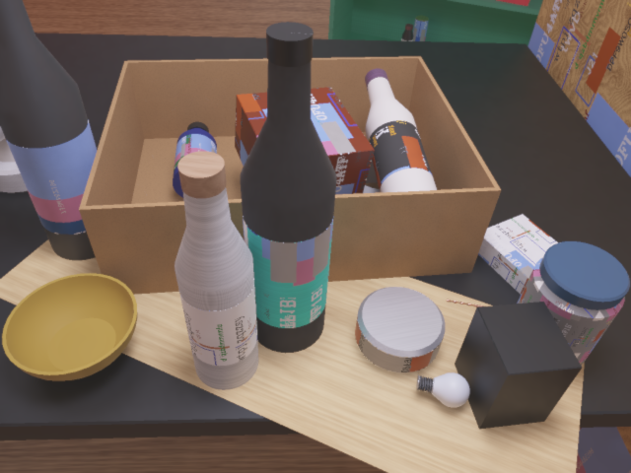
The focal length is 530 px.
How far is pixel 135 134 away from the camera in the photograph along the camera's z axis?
0.709 m

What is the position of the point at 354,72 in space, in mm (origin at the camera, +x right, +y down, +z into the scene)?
(54, -229, 735)

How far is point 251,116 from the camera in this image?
569 mm

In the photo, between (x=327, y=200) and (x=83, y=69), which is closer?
(x=327, y=200)

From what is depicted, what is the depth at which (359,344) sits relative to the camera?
0.513m

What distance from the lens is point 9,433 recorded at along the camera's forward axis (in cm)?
46.0

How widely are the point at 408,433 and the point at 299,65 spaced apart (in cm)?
32.0

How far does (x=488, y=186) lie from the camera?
1.764ft

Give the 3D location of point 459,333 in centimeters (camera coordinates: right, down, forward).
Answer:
(14.8, 10.0, 54.0)

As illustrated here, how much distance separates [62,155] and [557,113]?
29.75 inches

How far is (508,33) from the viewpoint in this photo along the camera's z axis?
2077mm

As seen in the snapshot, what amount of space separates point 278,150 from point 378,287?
25.7cm

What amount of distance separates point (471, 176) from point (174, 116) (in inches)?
16.65

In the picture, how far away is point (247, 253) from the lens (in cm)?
40.5

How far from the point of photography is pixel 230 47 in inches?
39.73

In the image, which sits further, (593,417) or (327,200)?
(593,417)

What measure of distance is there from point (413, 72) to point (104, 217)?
475 mm

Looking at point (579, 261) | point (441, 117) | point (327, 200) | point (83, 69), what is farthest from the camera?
point (83, 69)

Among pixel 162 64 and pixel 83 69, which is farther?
pixel 83 69

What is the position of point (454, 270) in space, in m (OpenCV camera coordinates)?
(0.157, 0.039, 0.597)

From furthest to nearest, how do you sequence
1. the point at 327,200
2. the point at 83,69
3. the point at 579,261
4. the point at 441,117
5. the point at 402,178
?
the point at 83,69 > the point at 441,117 > the point at 402,178 > the point at 579,261 > the point at 327,200

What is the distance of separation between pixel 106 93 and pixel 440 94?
21.34 inches

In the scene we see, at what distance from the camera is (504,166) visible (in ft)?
2.497
